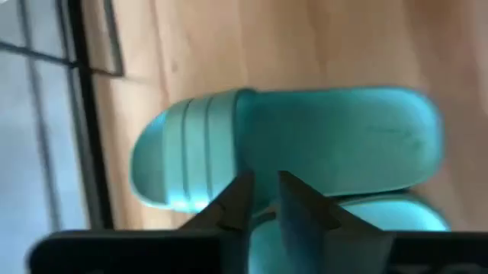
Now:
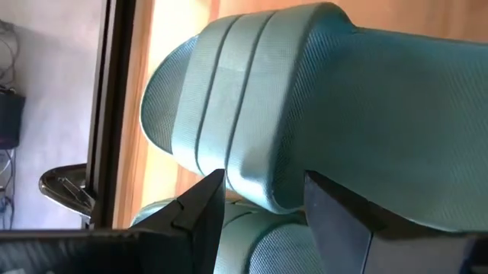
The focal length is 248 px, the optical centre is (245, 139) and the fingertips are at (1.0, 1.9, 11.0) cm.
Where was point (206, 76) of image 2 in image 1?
[178, 140]
